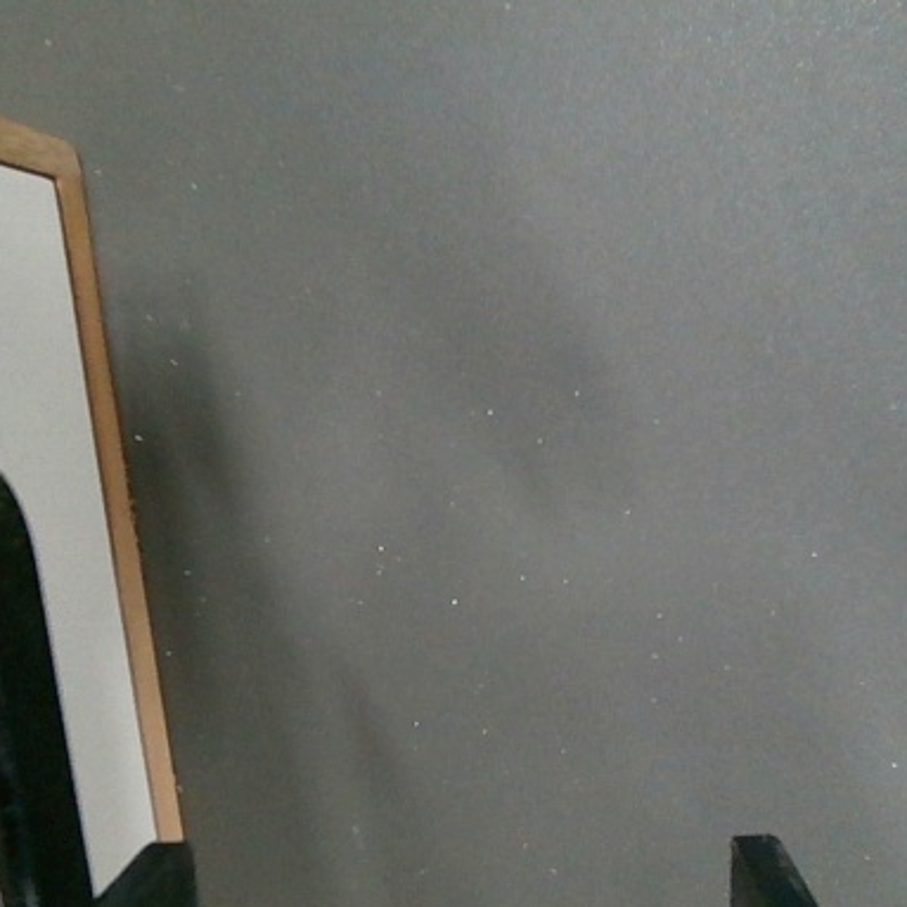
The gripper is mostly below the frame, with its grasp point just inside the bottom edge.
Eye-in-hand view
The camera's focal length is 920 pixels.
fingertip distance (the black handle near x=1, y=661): 87 mm
